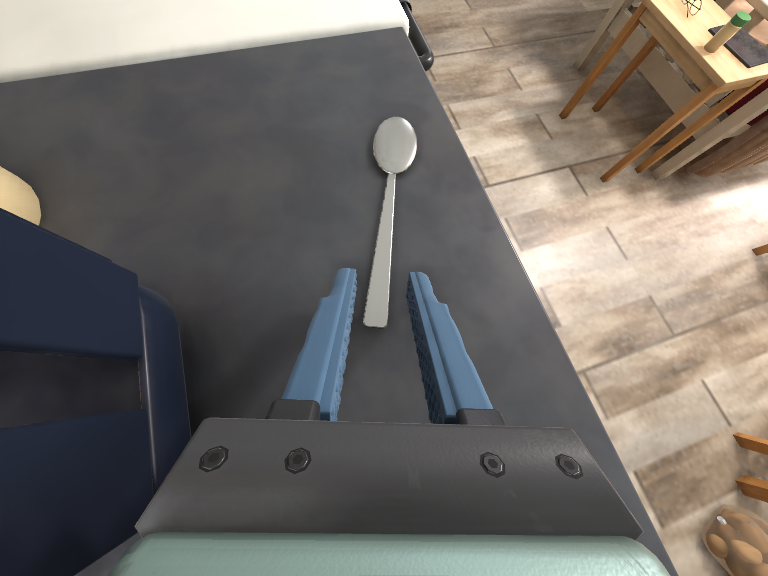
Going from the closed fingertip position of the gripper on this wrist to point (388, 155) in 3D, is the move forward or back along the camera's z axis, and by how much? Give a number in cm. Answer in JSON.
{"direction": "forward", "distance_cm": 4.4}

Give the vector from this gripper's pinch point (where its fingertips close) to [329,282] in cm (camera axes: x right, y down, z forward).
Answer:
(-3.5, -0.1, 1.7)

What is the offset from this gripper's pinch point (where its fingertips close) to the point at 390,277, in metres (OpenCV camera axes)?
(0.006, -0.004, 0.021)

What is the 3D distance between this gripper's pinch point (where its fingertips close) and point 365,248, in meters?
0.038

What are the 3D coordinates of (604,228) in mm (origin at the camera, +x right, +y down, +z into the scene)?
(1027, -277, 1299)

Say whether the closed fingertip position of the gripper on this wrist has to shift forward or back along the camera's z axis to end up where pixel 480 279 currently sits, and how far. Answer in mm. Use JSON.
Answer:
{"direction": "forward", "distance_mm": 25}

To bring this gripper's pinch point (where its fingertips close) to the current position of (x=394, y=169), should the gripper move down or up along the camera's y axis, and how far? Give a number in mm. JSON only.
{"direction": "up", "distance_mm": 86}

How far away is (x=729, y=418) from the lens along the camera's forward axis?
1066 millimetres

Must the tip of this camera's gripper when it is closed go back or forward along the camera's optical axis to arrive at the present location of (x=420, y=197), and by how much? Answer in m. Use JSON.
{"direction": "forward", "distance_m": 0.042}

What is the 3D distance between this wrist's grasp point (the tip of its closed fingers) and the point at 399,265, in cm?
2.9

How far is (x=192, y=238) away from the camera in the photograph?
0.189 meters

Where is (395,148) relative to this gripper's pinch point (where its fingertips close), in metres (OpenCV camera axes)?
(0.010, -0.104, 0.046)

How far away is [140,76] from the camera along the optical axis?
0.230 m

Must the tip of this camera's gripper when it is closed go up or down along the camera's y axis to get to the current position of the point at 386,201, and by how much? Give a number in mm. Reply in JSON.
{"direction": "up", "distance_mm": 60}

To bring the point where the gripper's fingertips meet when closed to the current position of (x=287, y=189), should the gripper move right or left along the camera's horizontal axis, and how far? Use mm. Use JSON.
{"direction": "left", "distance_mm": 70}

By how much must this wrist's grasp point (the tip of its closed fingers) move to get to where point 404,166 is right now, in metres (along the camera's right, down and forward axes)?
(0.017, -0.089, 0.044)

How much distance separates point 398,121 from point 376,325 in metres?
0.166

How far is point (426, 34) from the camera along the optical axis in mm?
1643
